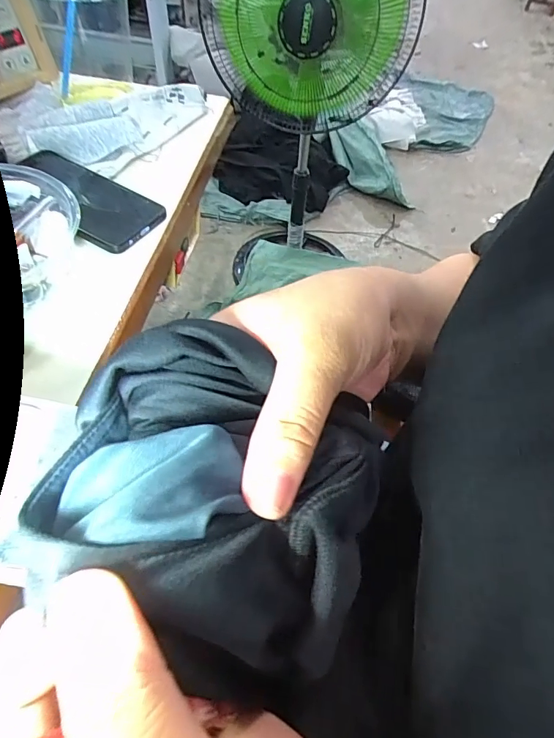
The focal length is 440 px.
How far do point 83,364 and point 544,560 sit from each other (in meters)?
0.315

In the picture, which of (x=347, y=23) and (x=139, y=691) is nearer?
(x=139, y=691)

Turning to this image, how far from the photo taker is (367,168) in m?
1.820

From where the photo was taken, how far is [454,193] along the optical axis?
1.872 metres

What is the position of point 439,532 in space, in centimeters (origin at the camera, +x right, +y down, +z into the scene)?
(6.3, 6.4, 17.2)

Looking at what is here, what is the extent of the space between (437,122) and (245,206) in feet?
4.301

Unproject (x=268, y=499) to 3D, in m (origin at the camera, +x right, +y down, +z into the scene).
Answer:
(-0.003, 0.042, 0.141)

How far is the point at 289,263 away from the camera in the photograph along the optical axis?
141.4 centimetres

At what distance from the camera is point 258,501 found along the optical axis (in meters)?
0.141

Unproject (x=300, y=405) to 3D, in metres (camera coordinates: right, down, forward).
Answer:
(0.008, 0.013, 0.154)

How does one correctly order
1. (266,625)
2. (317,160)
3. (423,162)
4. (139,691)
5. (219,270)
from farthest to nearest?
(423,162) → (317,160) → (219,270) → (266,625) → (139,691)

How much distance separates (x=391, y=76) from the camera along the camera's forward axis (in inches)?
36.30

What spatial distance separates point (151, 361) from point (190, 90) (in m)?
0.550

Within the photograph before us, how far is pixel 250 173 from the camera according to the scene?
1.730 m

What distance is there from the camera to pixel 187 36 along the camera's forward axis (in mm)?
1893

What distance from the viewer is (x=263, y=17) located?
2.743 ft

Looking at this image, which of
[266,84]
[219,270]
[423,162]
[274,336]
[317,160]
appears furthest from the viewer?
[423,162]

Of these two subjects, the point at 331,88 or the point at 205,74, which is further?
the point at 205,74

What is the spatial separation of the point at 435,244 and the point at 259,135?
2.735 feet

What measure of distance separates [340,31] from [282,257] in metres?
0.661

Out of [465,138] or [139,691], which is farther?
[465,138]

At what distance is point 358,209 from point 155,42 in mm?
1199

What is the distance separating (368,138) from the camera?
1854 mm
